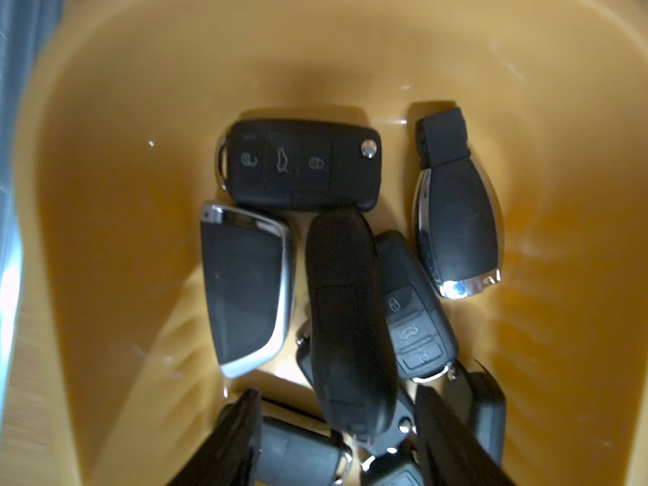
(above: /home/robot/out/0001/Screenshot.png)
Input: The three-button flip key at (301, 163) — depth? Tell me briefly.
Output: 11.3 cm, roughly.
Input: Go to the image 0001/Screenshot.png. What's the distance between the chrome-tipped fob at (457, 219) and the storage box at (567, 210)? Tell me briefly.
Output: Straight line: 3.7 cm.
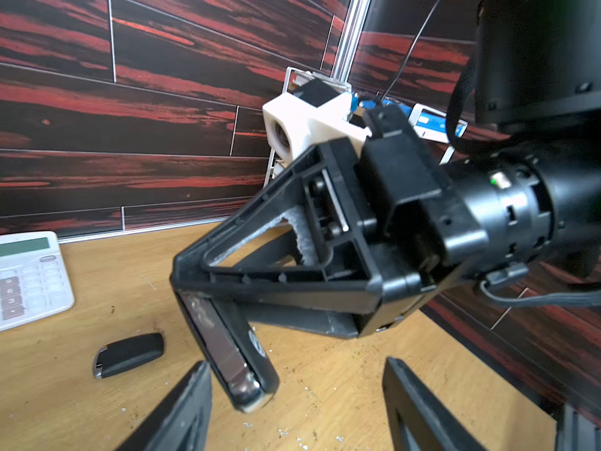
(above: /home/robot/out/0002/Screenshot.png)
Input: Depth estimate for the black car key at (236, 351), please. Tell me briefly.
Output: Close to 9.4 cm.
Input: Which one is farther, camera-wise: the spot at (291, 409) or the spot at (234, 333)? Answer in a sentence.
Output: The farther one is the spot at (291, 409).
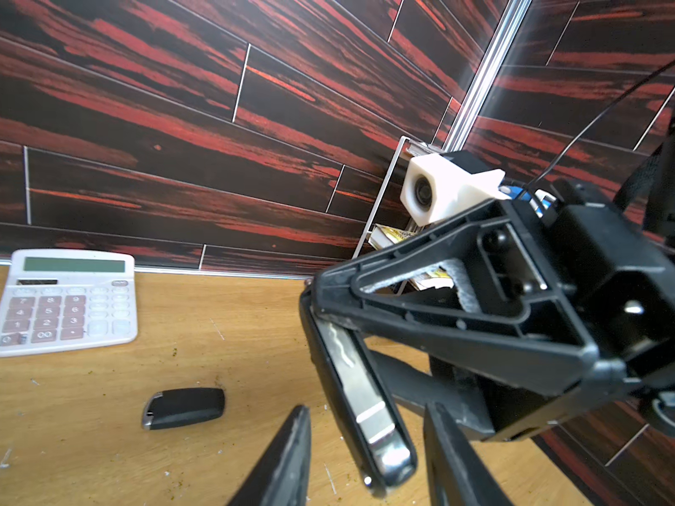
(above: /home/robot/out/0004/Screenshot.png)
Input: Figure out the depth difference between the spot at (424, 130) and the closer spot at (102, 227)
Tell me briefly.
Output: Around 19.3 cm deeper.
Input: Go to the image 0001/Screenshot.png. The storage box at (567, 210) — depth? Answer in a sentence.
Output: It's about 9.6 cm away.
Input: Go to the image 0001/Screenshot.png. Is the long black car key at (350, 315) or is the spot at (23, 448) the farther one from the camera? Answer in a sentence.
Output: It would be the spot at (23, 448).
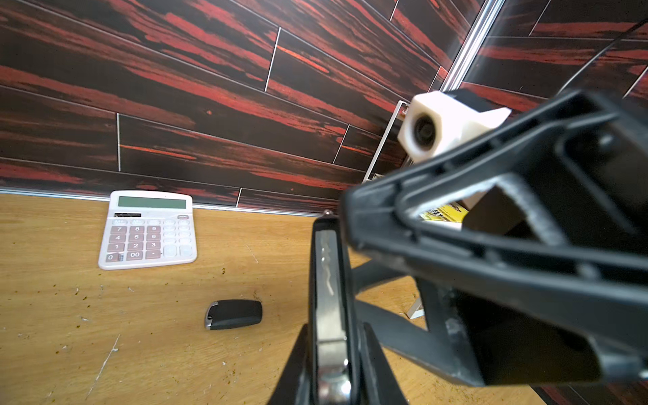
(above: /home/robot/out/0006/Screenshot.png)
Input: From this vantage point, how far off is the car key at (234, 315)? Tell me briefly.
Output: Approximately 32.4 cm.
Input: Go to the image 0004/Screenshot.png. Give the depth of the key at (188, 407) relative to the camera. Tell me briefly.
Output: Looks like 32.4 cm.
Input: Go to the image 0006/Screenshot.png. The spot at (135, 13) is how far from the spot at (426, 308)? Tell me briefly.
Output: ~52.0 cm
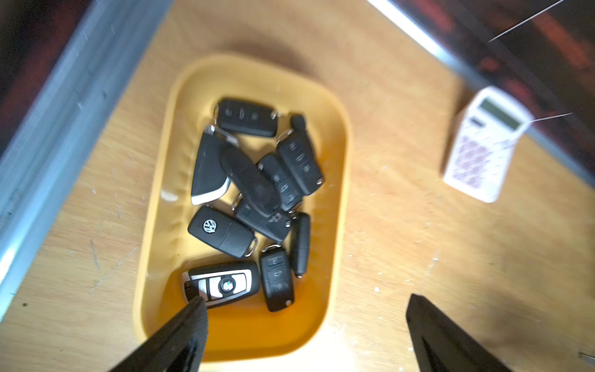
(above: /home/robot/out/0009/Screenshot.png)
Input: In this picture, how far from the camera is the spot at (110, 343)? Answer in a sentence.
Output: Its depth is about 20.7 cm.
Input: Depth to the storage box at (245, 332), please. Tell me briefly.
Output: Around 21.7 cm.
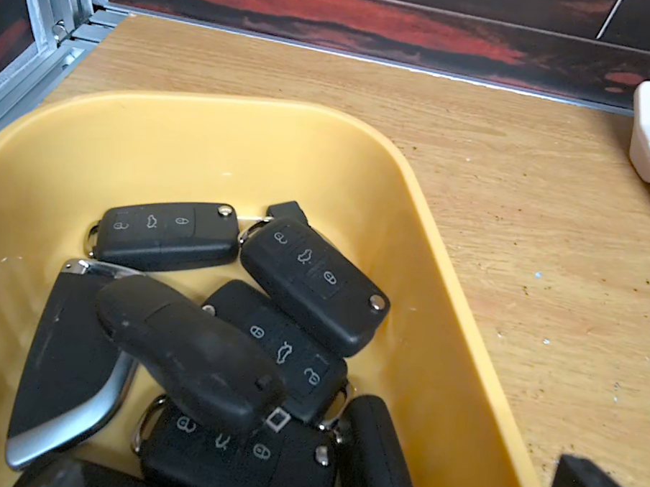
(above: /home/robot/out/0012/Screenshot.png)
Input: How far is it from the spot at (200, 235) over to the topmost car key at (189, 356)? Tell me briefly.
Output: Somewhere around 8.0 cm.
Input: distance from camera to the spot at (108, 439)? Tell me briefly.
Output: 17.4 cm.
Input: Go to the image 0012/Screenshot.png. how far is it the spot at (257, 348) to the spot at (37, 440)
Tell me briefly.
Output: Roughly 7.6 cm in a straight line.
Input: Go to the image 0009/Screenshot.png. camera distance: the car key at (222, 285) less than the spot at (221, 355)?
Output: no
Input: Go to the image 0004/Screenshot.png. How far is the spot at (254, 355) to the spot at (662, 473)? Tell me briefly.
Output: 62.3 cm
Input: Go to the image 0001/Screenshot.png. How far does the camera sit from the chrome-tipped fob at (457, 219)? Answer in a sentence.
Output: It's 11.5 cm away.
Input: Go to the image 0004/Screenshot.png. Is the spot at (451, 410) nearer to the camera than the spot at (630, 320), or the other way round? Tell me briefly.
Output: The spot at (630, 320).
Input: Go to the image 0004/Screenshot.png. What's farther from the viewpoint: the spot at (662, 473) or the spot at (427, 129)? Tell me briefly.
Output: Looks like the spot at (427, 129).
